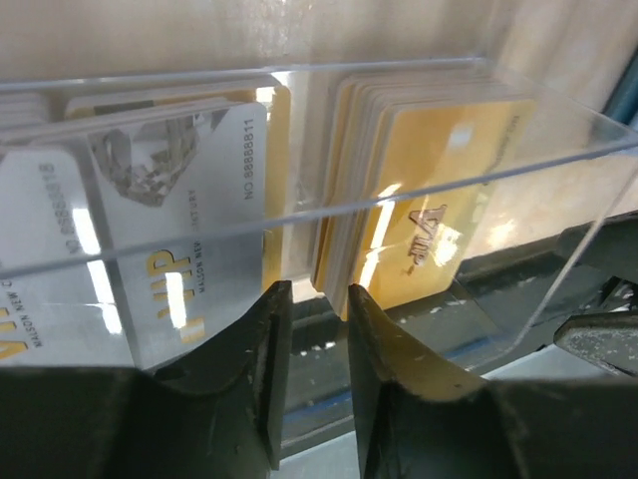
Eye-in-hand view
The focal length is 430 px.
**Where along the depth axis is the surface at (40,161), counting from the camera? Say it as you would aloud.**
Eight centimetres.

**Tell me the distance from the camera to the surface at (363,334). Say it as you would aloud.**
Ten centimetres.

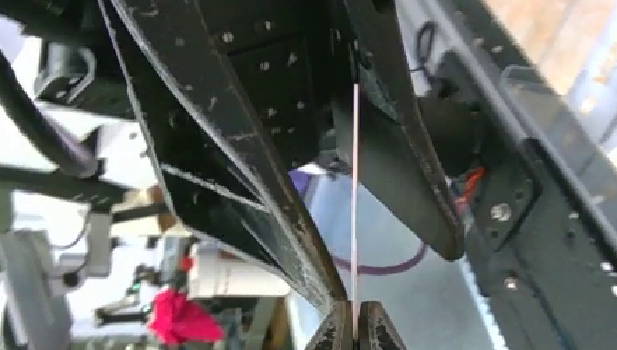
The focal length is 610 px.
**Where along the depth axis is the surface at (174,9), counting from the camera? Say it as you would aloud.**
Seventeen centimetres.

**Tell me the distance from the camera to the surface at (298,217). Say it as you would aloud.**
Seventeen centimetres.

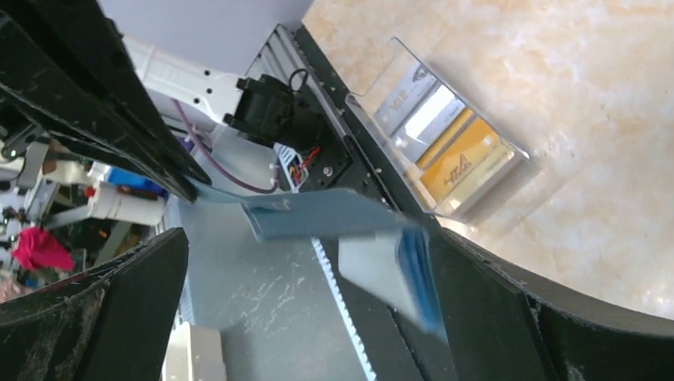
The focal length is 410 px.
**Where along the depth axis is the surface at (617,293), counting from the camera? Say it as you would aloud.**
Thirty-one centimetres.

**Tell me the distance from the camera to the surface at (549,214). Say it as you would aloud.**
Thirty-six centimetres.

